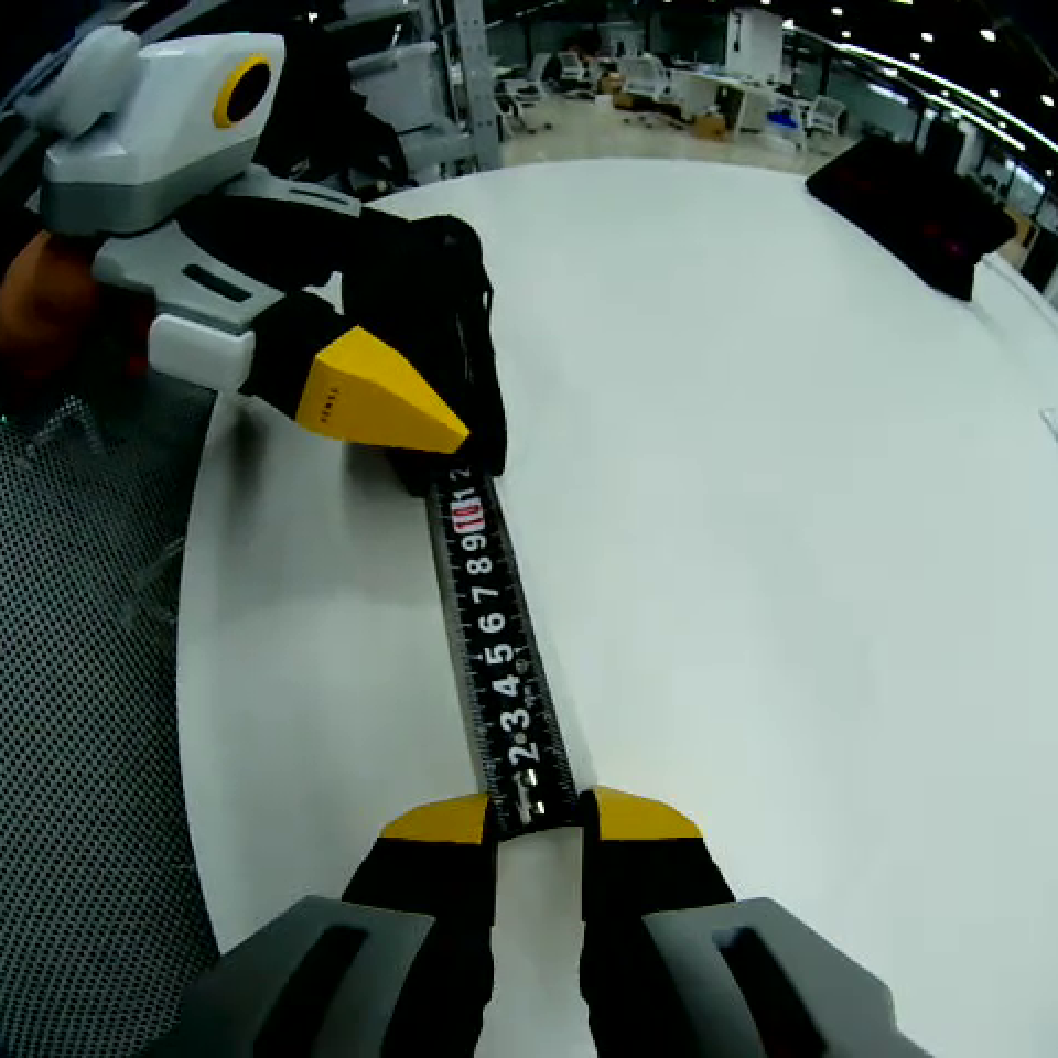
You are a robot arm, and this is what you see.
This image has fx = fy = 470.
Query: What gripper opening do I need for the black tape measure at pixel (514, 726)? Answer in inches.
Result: 0.9 inches
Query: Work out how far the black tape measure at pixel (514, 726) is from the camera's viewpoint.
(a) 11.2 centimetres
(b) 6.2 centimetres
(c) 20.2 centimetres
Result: a
